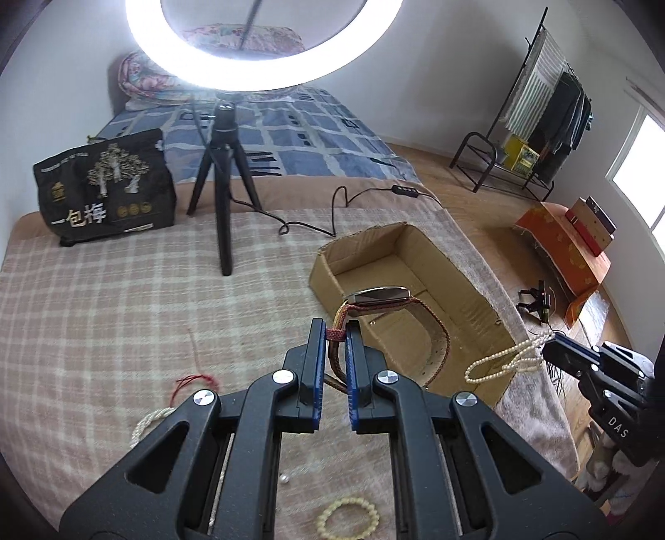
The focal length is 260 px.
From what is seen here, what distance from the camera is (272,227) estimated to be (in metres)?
0.374

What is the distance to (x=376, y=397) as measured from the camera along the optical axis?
72 millimetres

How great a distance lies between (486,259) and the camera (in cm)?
107.8

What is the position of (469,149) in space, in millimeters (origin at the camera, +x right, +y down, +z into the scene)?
(1180, -975, 1836)

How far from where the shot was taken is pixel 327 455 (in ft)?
0.641

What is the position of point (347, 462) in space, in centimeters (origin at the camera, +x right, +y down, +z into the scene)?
(1.4, 19.6, 19.4)

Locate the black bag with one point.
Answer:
(106,187)

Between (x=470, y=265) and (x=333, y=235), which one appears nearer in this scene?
(x=333, y=235)

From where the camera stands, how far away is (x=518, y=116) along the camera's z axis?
1265mm

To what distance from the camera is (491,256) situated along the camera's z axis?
3.660 feet

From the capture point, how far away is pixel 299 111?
0.822 metres

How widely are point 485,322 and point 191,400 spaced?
1.159 ft

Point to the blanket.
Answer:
(104, 299)

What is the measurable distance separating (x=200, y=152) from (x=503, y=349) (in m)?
0.689

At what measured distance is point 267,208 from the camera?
0.401 m

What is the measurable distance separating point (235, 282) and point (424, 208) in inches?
16.72

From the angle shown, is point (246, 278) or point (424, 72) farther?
point (424, 72)

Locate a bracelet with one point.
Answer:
(348, 517)

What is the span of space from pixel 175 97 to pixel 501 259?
5.357 feet

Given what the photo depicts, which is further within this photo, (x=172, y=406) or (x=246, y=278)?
(x=246, y=278)
